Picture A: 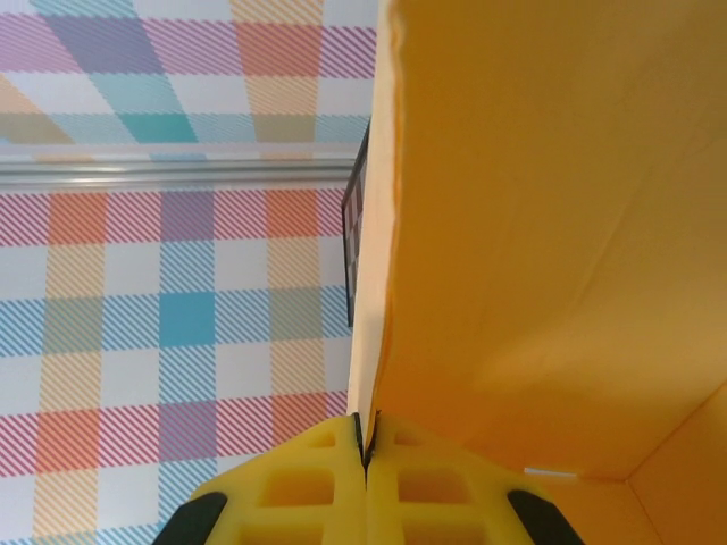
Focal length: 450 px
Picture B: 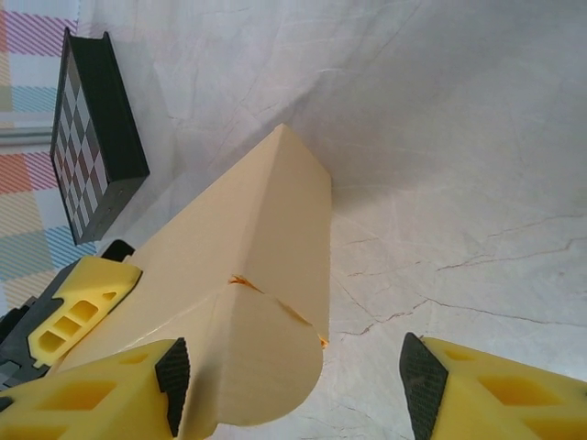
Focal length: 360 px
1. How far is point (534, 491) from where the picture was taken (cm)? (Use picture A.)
6.2 cm.
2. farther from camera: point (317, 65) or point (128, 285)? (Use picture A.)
Point (128, 285) lies farther out.
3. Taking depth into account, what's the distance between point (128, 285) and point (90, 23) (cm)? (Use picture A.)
Somewhere around 40.7 cm.
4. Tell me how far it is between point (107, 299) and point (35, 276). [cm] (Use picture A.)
Straight line: 11.6 cm.
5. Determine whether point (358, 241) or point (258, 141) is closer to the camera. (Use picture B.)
I'd say point (358, 241).
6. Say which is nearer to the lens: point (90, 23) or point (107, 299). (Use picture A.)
It's point (90, 23).
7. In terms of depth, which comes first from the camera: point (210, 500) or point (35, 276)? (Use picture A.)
Point (210, 500).
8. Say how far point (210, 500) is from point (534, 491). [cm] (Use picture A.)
4.5 cm
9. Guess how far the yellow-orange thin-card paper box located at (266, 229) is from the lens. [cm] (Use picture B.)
Roughly 12.4 cm from the viewpoint.
